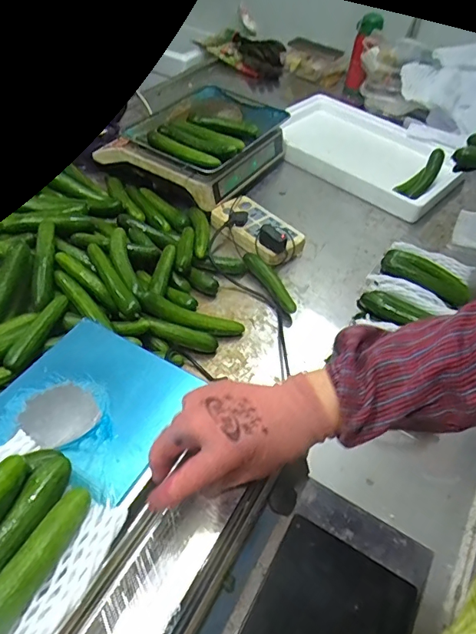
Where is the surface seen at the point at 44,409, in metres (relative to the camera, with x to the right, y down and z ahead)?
(-0.187, 0.089, 0.462)

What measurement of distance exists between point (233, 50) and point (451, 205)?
92.2 centimetres

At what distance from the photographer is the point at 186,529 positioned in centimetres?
39.6

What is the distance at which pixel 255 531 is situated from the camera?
1.470 ft

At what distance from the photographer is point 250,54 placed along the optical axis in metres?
1.48

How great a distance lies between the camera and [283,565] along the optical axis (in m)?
0.43

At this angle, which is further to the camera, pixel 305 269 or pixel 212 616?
pixel 305 269

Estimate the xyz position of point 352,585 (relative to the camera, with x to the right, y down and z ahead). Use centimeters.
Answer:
(10.1, 23.8, 42.5)

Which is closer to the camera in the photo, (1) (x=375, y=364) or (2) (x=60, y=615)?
(2) (x=60, y=615)

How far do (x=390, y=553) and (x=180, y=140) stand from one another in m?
0.79

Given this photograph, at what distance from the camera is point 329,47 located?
1.41 m

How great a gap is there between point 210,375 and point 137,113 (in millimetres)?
828

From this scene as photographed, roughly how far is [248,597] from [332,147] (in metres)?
1.04

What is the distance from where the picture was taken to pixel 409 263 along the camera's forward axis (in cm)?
81.6

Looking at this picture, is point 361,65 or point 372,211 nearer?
point 372,211

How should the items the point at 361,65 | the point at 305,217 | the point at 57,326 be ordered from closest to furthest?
the point at 57,326 < the point at 305,217 < the point at 361,65

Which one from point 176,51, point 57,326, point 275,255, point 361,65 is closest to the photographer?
point 57,326

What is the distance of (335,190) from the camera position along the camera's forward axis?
40.74 inches

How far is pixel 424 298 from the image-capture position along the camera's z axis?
780mm

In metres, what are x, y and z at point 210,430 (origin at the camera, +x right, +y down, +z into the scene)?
(-0.022, 0.090, 0.377)

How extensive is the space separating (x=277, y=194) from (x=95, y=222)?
42.7 centimetres

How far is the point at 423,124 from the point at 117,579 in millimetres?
1154

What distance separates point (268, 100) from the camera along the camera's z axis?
4.829 ft
